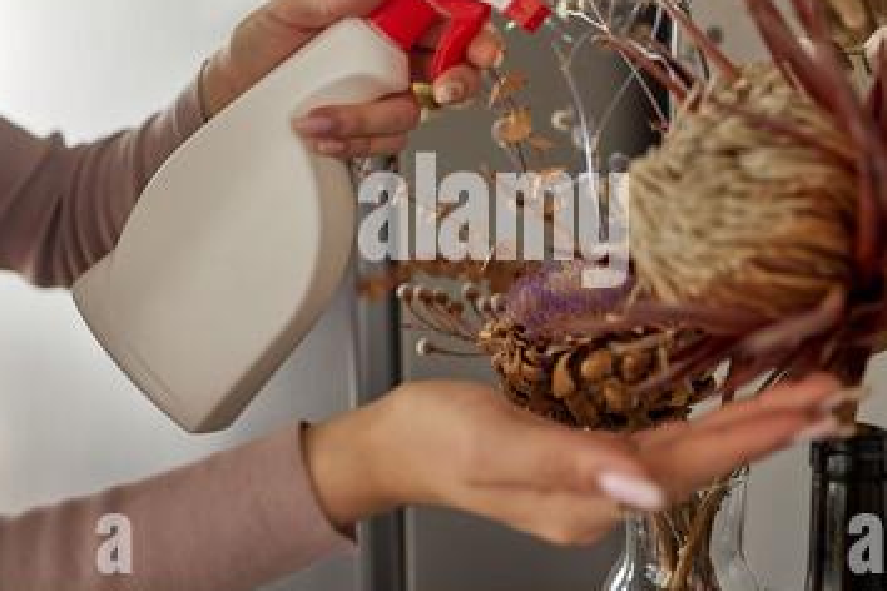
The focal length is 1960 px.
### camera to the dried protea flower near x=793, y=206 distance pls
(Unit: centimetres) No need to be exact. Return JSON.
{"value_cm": 71}

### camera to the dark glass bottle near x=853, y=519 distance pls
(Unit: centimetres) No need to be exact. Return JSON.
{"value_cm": 98}

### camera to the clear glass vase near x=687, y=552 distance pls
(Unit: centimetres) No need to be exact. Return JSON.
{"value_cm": 95}

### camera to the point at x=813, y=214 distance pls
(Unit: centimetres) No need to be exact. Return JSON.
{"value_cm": 71}

